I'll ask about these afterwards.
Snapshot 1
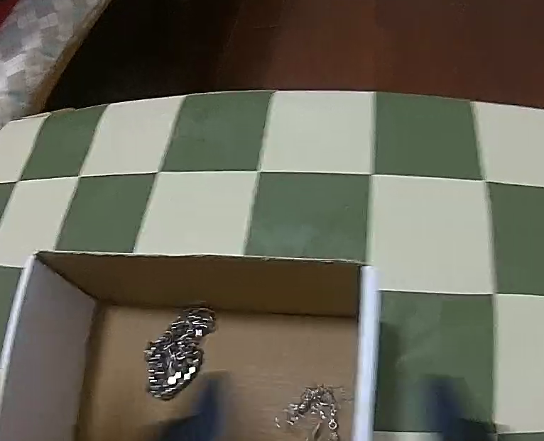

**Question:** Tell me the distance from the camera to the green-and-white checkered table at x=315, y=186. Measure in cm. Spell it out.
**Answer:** Twenty-nine centimetres.

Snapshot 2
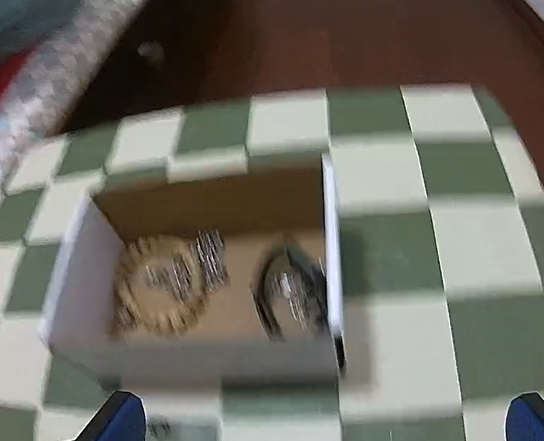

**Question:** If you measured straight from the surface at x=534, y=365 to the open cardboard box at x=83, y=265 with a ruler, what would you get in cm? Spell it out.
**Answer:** Thirty-two centimetres.

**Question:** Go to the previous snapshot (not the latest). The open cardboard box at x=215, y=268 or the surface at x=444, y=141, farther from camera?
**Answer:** The surface at x=444, y=141.

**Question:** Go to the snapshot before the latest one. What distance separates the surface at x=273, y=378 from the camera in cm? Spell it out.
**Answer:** Twenty-three centimetres.

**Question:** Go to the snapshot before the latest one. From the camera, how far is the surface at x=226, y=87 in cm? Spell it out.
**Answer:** One hundred three centimetres.

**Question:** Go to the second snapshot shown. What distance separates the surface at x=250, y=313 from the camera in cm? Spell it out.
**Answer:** Thirty centimetres.

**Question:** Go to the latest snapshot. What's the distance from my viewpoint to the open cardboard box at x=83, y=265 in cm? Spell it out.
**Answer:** Twenty-nine centimetres.

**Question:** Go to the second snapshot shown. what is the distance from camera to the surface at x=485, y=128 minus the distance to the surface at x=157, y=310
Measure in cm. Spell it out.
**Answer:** Six centimetres.

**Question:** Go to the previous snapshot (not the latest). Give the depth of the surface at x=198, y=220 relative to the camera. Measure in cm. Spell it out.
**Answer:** Twenty-nine centimetres.

